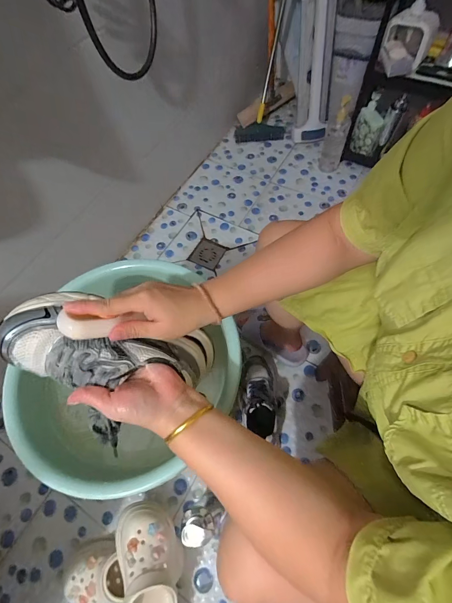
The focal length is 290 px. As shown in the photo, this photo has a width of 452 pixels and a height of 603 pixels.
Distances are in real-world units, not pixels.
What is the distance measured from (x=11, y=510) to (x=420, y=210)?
3.271 feet

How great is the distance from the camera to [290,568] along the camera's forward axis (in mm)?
224

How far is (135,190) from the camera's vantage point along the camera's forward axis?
3.155ft

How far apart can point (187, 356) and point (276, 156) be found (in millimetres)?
1078

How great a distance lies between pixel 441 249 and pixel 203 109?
3.806ft

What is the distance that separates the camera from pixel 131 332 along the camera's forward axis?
1.020ft

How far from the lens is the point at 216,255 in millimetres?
1000

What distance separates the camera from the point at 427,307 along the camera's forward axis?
9.47 inches

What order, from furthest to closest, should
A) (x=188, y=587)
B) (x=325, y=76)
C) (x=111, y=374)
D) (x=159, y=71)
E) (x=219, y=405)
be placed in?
(x=325, y=76) → (x=159, y=71) → (x=188, y=587) → (x=219, y=405) → (x=111, y=374)

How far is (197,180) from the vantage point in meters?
1.139

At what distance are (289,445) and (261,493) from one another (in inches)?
20.86

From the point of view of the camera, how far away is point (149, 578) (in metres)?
0.512

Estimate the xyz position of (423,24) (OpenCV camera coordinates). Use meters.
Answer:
(0.549, -0.772, 0.812)

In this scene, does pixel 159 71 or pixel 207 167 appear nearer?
pixel 159 71

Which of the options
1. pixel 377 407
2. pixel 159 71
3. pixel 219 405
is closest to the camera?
pixel 377 407

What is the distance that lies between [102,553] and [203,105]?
1378 mm

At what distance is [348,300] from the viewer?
0.411 m

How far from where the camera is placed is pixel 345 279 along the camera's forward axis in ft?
1.305

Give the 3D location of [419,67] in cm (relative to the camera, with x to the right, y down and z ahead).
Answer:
(55.8, -67.5, 83.9)

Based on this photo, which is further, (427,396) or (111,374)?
(111,374)

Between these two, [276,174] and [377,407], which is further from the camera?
[276,174]

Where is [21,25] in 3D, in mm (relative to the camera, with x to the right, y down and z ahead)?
(-403, -545, 575)

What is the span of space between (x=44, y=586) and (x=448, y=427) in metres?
0.874
